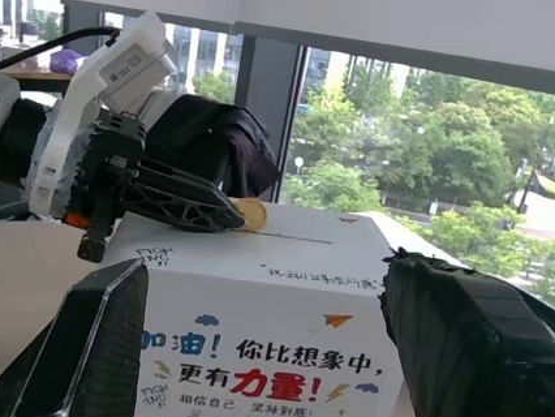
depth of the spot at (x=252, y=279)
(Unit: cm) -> 24.1 centimetres
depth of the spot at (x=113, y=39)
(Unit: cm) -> 24.8 centimetres
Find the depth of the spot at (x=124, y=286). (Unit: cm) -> 8.5 centimetres
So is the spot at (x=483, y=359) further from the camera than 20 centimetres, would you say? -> no
